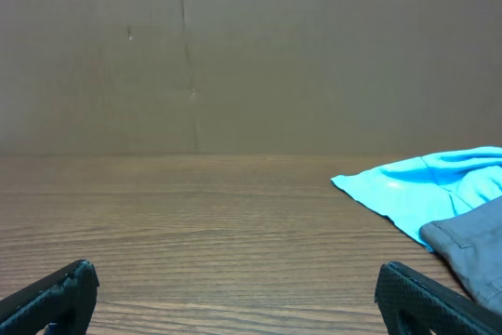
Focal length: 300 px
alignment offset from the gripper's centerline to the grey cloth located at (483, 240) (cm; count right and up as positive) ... (26.7, -13.6)
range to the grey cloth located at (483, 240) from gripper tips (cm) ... 35.5
